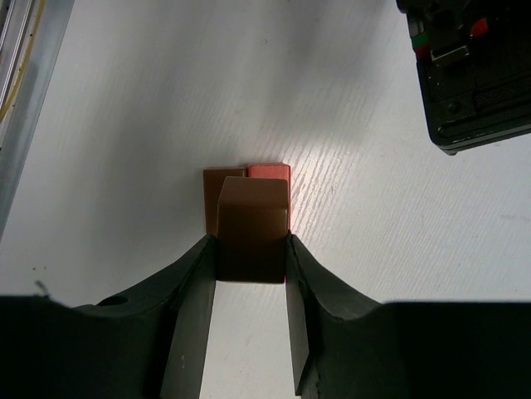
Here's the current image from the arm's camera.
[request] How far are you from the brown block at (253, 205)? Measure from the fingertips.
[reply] I'd put it at 2.1 centimeters.
